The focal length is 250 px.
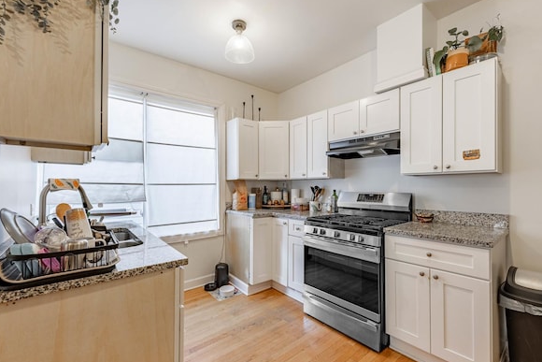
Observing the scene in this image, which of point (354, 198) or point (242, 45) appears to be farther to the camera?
point (354, 198)

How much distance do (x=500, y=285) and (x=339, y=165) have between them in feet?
5.89

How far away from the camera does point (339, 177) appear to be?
3.05 m

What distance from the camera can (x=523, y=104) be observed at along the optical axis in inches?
72.4

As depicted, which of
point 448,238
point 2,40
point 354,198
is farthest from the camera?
point 354,198

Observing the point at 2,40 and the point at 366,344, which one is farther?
the point at 366,344

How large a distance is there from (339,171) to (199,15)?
2.12 metres

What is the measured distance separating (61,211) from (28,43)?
0.73 metres

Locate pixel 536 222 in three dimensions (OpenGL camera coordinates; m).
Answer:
(1.90, -0.30, -1.76)

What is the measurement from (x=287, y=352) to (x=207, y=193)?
2.10m

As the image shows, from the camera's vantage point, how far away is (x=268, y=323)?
234cm

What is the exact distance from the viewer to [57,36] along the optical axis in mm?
975

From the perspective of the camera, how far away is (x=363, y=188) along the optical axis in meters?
2.85

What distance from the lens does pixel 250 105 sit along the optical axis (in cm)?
380

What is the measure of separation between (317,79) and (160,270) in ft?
10.5

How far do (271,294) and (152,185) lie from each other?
6.20ft

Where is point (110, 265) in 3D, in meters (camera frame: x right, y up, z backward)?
(-0.66, -0.35, -1.06)

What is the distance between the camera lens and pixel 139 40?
2.72 meters

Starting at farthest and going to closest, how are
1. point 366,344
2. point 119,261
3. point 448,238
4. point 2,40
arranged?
point 366,344, point 448,238, point 119,261, point 2,40

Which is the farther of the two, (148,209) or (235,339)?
(148,209)

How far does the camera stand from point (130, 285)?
1072mm

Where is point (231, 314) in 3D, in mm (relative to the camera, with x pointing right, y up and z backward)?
(-393, -1332, -2505)

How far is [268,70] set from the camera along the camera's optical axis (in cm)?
335
